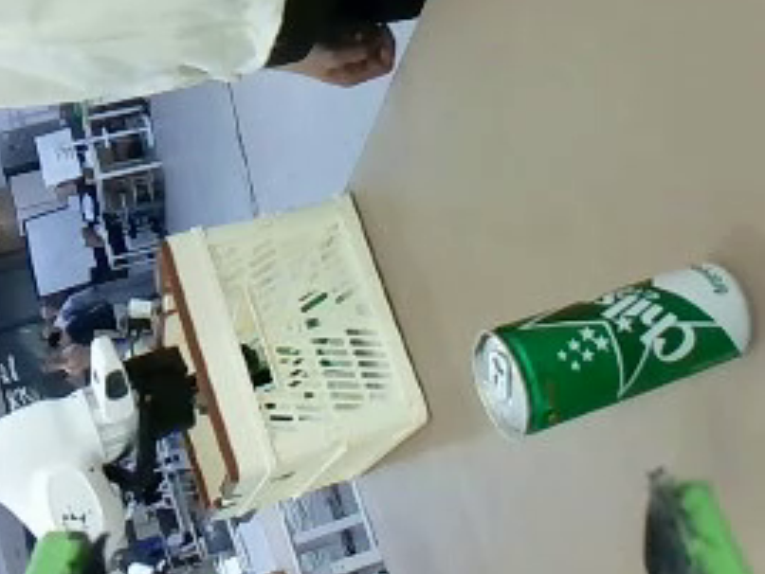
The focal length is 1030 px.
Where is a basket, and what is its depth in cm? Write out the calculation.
Position in the image: (285, 288)
Edges: (201, 376), (397, 330)
Size in the image = √((397 − 201)² + (376 − 330)²) = 201 px
True size ≈ 19.9 cm
Distance from the camera = focal length × true size ÷ size in the image = 1030 × 19.9 ÷ 201 = 102.0 cm
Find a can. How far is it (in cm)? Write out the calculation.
Position in the image: (550, 367)
Edges: (597, 298), (628, 395)
Size in the image = √((628 − 597)² + (395 − 298)²) = 102 px
True size ≈ 4.8 cm
Distance from the camera = focal length × true size ÷ size in the image = 1030 × 4.8 ÷ 102 = 48.5 cm
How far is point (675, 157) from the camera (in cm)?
52.8
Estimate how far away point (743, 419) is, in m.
0.520
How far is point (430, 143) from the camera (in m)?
0.837
